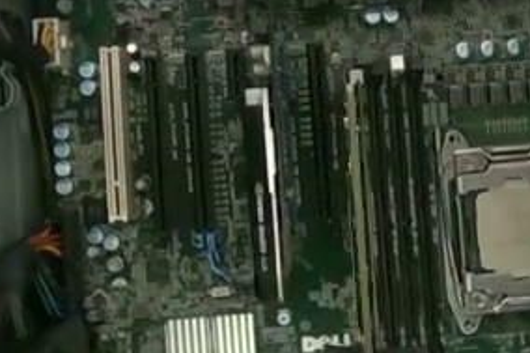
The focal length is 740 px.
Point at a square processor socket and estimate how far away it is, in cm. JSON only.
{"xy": [517, 245], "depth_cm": 37.2}
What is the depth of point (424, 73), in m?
0.383
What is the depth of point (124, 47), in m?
0.379
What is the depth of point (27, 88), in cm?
36.1
